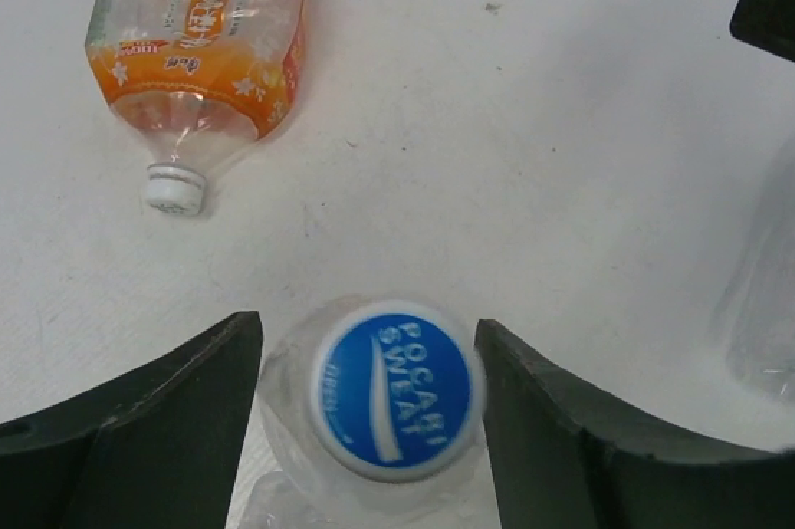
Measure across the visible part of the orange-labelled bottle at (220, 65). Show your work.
Physical size ≈ 11.6 cm
Opposite edges: (89, 65), (302, 65)
Size in the image = 302 − 89 = 213 px
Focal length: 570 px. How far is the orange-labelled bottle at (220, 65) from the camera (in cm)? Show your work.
Distance = focal length × physical size / size in the image = 570 × 11.6 / 213 = 31.0 cm
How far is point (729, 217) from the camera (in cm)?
33.4
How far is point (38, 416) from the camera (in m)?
0.081
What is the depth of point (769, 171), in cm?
34.5
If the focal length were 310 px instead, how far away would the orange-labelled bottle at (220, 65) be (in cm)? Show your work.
Distance = focal length × physical size / size in the image = 310 × 11.6 / 213 = 16.9 cm
